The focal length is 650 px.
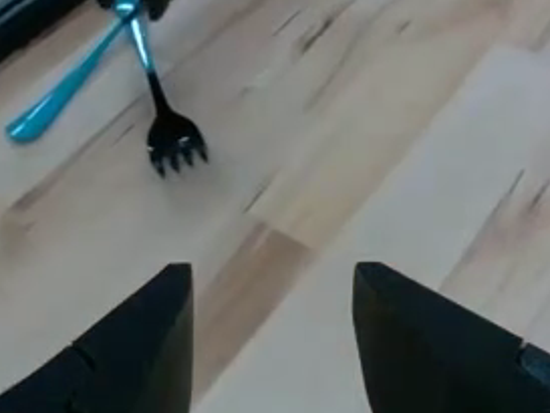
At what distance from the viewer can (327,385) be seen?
0.228 metres

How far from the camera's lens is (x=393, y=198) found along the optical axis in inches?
10.81

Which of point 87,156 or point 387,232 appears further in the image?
point 87,156

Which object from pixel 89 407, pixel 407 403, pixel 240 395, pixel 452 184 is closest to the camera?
pixel 89 407

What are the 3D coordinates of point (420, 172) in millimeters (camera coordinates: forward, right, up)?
(281, 60, 15)

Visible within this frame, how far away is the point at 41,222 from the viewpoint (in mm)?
285

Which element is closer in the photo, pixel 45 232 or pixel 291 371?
pixel 291 371

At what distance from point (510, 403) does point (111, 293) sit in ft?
0.699

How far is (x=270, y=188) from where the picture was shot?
0.932 ft

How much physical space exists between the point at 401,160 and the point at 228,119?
84mm

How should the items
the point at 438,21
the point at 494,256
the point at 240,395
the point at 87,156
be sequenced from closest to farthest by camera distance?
the point at 240,395 → the point at 494,256 → the point at 87,156 → the point at 438,21

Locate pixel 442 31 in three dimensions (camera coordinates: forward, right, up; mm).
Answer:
(337, 84, 89)

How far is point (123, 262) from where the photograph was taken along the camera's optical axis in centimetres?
26.7

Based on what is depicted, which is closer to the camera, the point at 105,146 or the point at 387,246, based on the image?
the point at 387,246

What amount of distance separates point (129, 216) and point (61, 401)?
8.88 inches

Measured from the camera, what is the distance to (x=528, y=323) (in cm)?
23.5

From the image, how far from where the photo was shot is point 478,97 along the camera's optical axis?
305mm

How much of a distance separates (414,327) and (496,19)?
0.965 ft

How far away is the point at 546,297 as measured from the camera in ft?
0.788

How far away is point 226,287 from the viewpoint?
255 mm

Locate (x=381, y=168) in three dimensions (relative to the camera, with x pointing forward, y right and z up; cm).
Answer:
(28.5, 4.5, 1.7)

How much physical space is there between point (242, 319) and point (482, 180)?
0.114m

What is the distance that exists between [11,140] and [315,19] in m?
0.174
